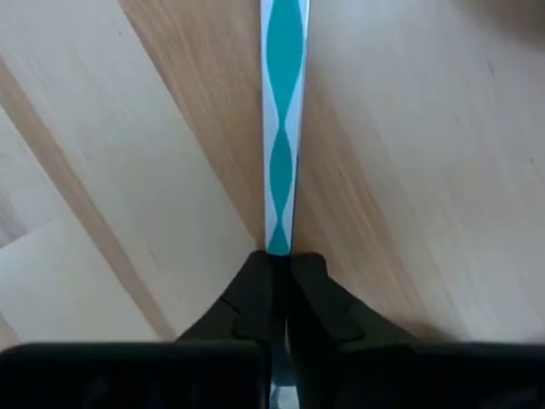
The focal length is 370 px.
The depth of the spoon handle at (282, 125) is 3.4 in.
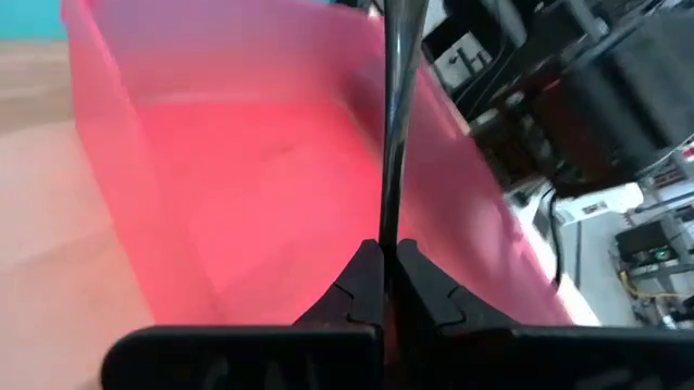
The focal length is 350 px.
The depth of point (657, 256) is 143.0 in.
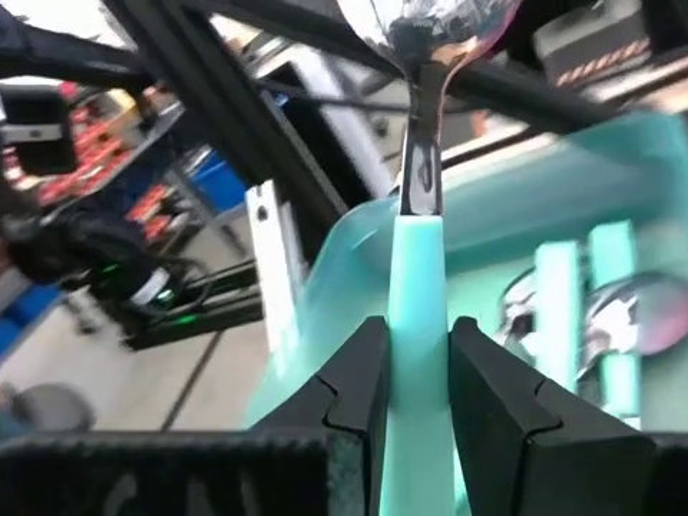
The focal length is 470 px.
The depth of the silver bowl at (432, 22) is 4.2 in.
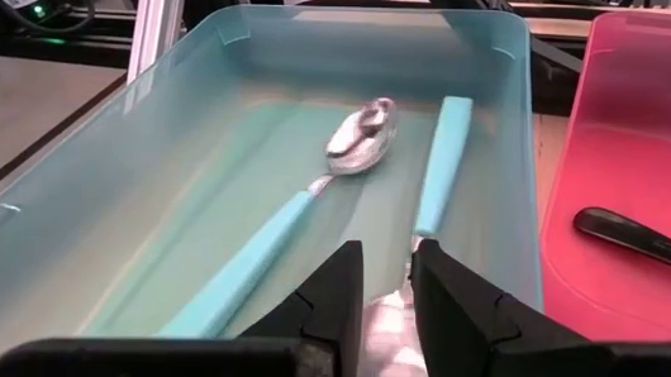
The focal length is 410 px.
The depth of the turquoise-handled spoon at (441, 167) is 8.2 in.
